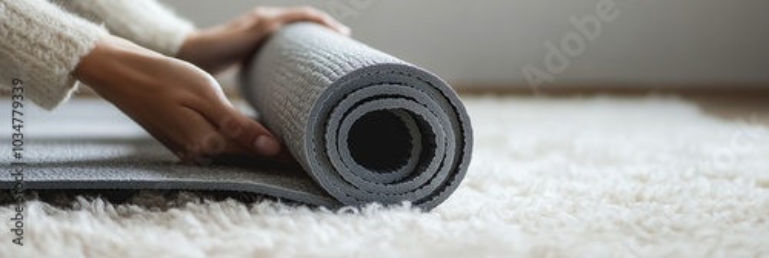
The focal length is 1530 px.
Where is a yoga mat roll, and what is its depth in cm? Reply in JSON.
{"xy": [359, 119], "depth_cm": 118.4}
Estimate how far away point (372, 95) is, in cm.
113.6
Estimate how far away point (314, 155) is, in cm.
112.6
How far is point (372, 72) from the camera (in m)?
1.13
